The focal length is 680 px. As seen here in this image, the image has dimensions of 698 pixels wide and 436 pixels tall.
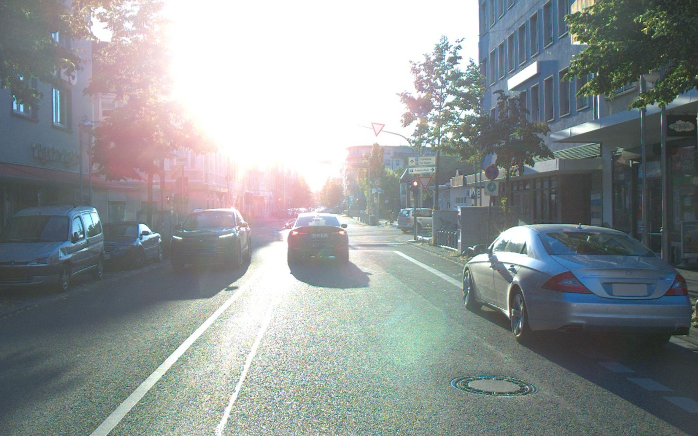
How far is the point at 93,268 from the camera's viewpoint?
16.0 metres

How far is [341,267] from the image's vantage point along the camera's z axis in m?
18.9

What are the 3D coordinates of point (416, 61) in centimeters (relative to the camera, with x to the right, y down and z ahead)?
(317, -702, 3206)

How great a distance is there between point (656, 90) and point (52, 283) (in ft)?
37.7

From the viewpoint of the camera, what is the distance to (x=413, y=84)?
1235 inches

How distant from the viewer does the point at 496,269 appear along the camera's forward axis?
9.60 m

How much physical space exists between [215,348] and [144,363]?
941 millimetres

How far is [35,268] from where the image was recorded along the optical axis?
1342 centimetres

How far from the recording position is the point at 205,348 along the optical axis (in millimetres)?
7625

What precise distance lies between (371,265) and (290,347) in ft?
39.4

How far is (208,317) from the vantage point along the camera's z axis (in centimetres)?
991

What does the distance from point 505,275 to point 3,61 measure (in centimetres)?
774

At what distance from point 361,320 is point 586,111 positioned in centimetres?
1839

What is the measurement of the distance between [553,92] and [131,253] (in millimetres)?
18085

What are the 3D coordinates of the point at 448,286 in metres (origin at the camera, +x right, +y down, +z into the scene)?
(2.12, 1.37, 14.49)

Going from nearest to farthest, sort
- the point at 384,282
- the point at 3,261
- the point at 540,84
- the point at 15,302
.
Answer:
1. the point at 15,302
2. the point at 3,261
3. the point at 384,282
4. the point at 540,84

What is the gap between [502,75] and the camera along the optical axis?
36.5m

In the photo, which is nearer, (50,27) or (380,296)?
(50,27)

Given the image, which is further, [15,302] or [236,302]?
[15,302]

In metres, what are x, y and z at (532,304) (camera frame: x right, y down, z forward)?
(2.15, 0.96, 8.02)

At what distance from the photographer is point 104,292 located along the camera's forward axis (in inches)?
548

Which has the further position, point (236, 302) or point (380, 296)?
point (380, 296)

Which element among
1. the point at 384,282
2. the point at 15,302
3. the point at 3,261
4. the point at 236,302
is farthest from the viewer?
the point at 384,282
